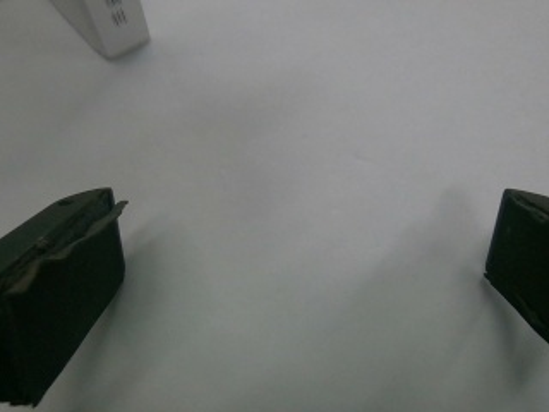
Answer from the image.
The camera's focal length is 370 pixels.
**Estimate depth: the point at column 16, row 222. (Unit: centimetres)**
10.4

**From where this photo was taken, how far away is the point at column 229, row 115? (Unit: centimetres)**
12.0

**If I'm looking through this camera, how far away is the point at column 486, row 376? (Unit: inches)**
3.5

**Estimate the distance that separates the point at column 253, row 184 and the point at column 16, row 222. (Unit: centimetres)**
6.7

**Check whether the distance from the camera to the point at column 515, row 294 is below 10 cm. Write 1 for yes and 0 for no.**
1

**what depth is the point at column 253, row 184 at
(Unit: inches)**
4.3

